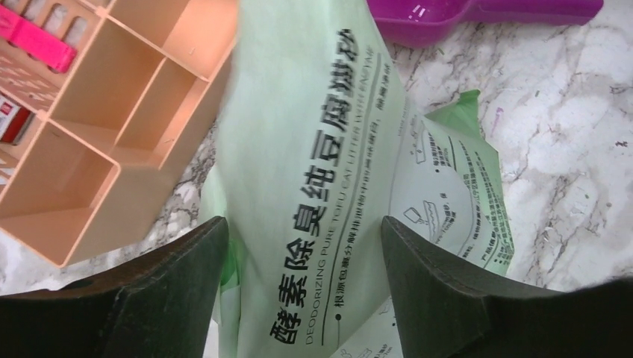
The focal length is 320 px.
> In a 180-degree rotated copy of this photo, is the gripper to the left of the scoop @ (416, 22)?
no
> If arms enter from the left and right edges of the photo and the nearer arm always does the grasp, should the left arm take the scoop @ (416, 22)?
no
